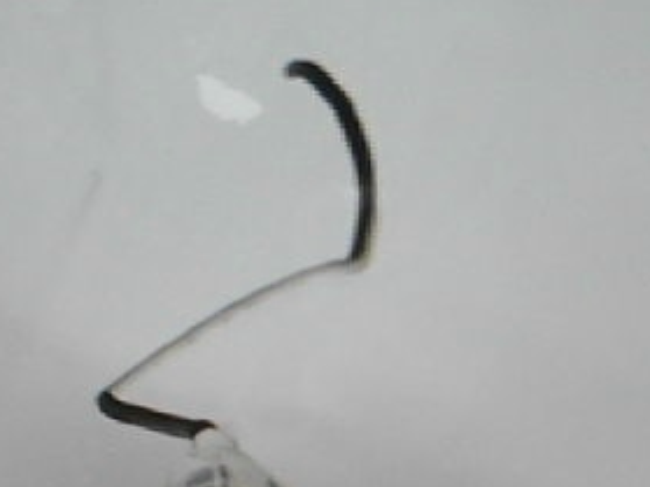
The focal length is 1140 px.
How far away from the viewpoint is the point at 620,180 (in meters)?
0.146

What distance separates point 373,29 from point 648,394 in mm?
62

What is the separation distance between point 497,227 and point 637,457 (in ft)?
0.112

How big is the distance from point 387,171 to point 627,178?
0.033 m

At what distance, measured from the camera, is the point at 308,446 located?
0.545 feet

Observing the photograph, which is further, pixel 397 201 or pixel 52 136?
pixel 52 136

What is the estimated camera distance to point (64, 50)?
0.193 meters

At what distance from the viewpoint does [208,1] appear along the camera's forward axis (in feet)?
0.586

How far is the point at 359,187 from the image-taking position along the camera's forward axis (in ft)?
0.535

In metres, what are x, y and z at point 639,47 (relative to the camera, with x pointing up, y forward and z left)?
(0.024, 0.145, -0.038)

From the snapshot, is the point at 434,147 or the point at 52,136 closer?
the point at 434,147

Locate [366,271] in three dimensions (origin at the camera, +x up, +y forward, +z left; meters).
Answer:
(-0.004, 0.162, -0.006)

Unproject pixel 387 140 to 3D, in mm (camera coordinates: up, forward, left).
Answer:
(14, 162, -9)

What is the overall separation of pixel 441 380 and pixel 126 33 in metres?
0.078

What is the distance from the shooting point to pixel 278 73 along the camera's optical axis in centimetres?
17.1

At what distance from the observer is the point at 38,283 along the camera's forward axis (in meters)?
0.191

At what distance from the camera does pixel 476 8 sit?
15.6cm

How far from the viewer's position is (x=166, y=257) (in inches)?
7.04

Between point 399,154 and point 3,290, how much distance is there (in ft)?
0.254
